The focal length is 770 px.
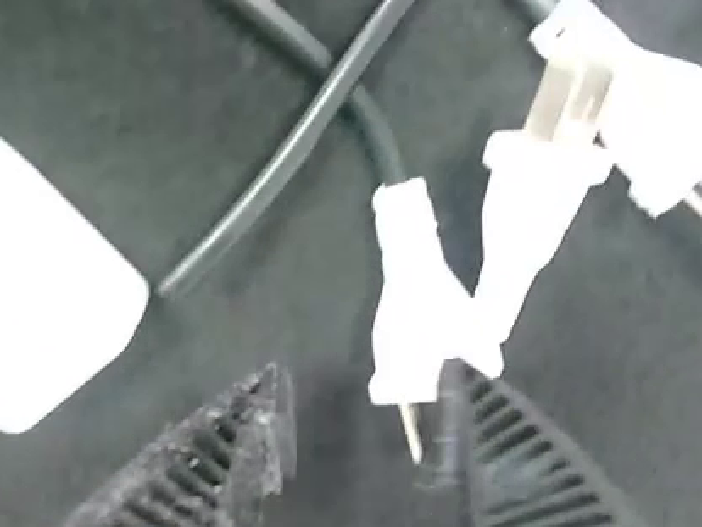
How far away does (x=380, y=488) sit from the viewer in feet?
0.543

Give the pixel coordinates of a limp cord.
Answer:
[373,129]

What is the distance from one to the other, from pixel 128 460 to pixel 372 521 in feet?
0.177

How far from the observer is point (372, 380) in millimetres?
156

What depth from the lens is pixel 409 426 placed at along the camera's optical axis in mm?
155

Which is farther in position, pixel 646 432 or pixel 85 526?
pixel 646 432

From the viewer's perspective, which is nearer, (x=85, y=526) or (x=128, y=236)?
(x=85, y=526)

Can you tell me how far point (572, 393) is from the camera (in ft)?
0.540

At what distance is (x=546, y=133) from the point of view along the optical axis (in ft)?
0.439

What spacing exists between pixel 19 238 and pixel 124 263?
0.019 metres

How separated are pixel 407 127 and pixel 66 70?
0.059m

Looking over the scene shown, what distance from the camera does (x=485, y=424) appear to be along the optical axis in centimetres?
10.8

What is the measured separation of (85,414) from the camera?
15.1 centimetres

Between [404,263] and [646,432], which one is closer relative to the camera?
[404,263]

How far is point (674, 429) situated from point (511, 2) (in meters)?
0.100

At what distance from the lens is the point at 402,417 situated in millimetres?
160

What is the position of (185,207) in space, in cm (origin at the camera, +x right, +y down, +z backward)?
(-3.0, -1.0, -14.1)

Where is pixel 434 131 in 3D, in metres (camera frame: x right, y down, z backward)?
(0.015, -0.024, -0.142)
